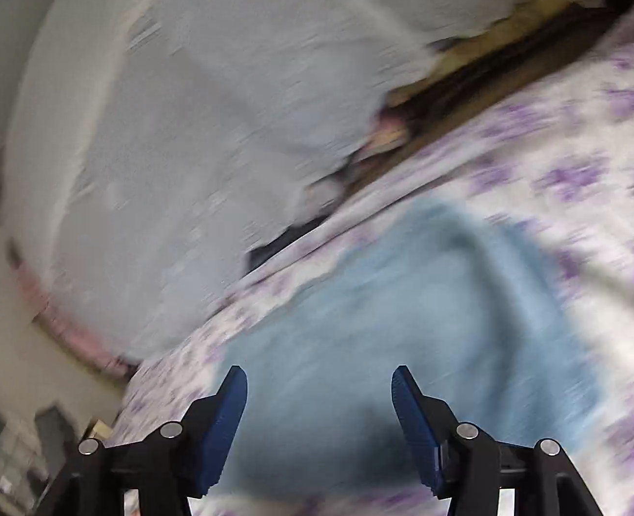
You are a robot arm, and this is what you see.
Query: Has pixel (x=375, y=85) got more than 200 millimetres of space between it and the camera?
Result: yep
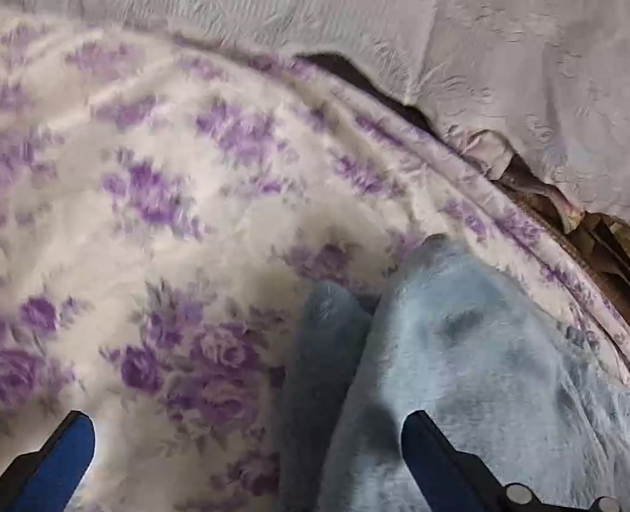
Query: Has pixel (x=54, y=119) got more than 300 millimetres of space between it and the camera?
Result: nope
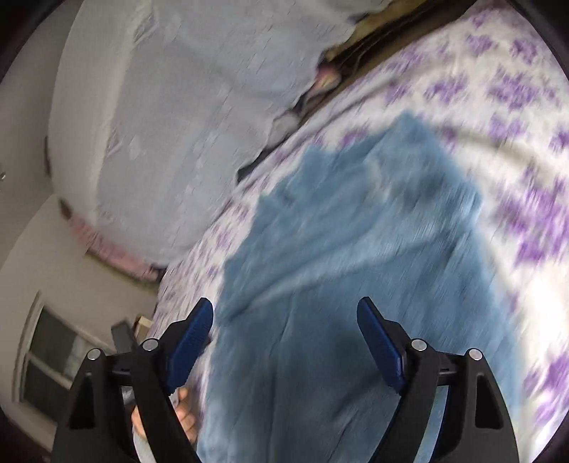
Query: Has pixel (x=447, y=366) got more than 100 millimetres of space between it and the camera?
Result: nope
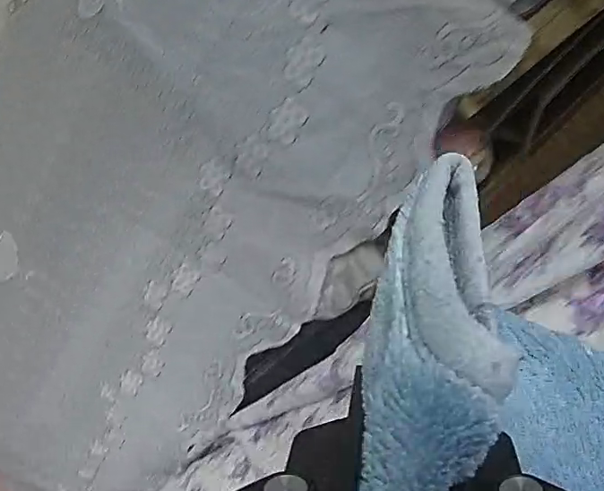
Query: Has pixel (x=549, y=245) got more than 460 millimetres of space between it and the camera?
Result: nope
